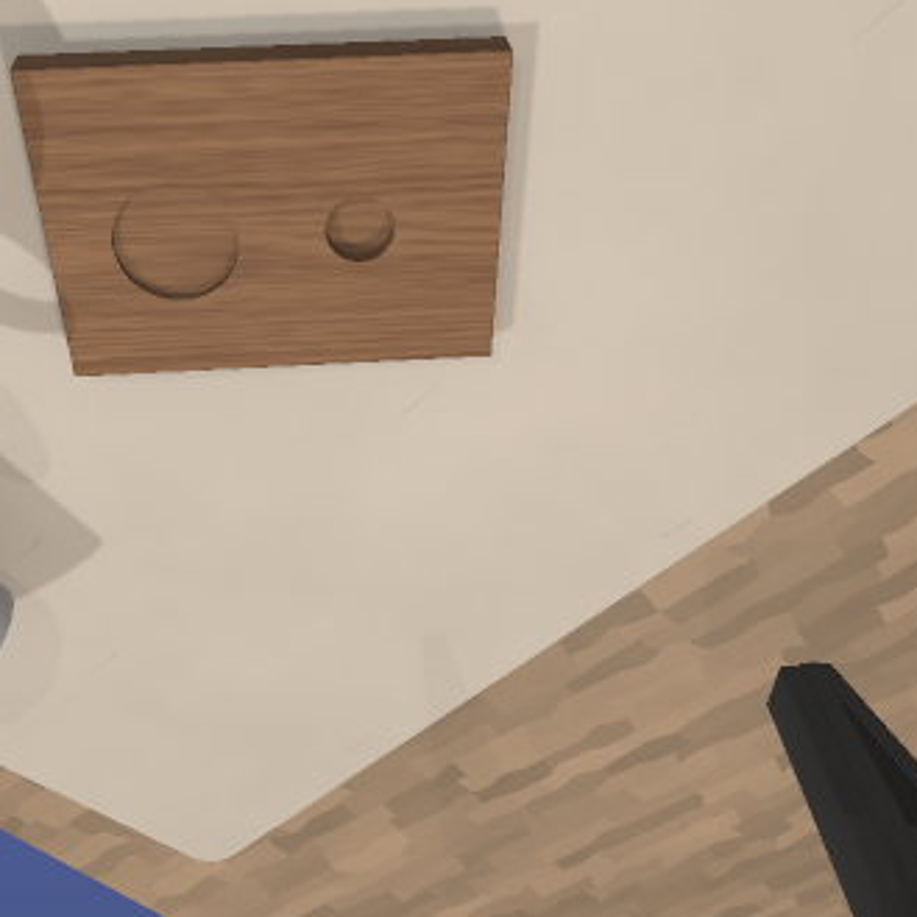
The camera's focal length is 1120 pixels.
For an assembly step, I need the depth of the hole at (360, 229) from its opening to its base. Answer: Approximately 0.5 centimetres
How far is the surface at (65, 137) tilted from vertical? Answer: Approximately 90 deg
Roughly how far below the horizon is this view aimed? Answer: Approximately 53 deg
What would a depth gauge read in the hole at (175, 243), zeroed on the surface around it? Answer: Approximately 0.3 centimetres
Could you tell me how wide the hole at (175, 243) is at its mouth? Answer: Approximately 3.4 centimetres
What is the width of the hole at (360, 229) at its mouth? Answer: Approximately 1.9 centimetres
